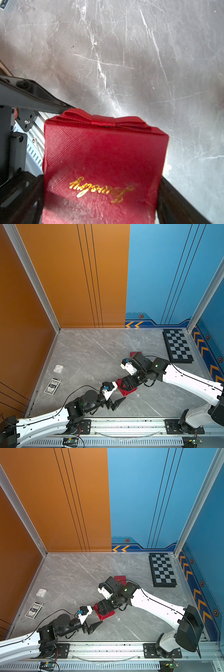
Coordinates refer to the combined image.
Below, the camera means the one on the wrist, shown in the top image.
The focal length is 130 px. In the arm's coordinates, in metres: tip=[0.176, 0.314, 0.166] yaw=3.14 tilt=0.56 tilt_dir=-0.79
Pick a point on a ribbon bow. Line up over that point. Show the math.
Ribbon bow: at (98, 120)
Where the gripper would land: (100, 181)
Error right in the picture ≈ 0.000 m
Error up in the picture ≈ 0.044 m
Picture right, in the arm's axes = (cos(yaw), sin(yaw)) = (cos(3.14), sin(3.14)) = (-1.000, 0.002)
Picture up, in the arm's axes = (-sin(yaw), cos(yaw)) = (-0.002, -1.000)
Move = error right · picture right + error up · picture up = 0.000 · (-1.000, 0.002) + 0.044 · (-0.002, -1.000) = (0.000, -0.044) m
New position = tip + move = (0.176, 0.314) + (0.000, -0.044) = (0.176, 0.270) m
Length of the move = √(0.000² + (-0.044)²) = 0.044 m
Already lined up (within 0.02 m)? 0.044 ≥ 0.02, so no
